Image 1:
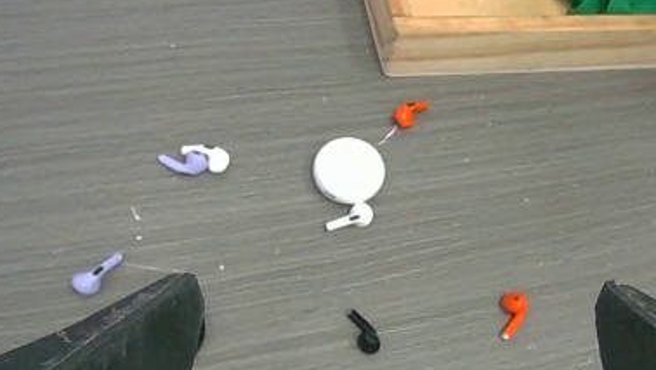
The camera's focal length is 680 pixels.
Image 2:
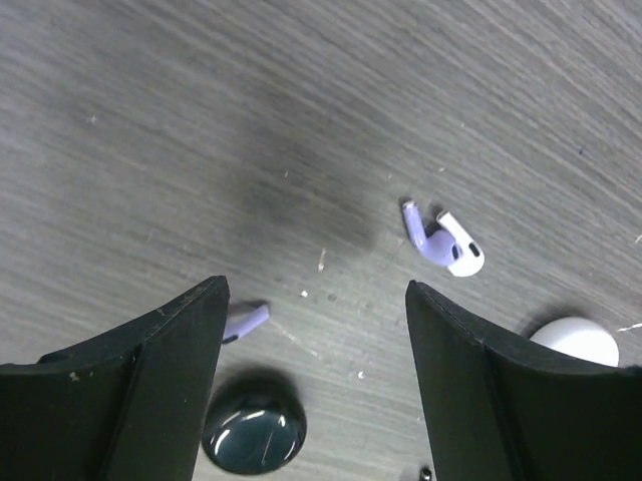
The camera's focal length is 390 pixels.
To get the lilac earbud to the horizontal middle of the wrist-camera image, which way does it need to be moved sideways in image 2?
left
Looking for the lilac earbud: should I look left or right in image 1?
left
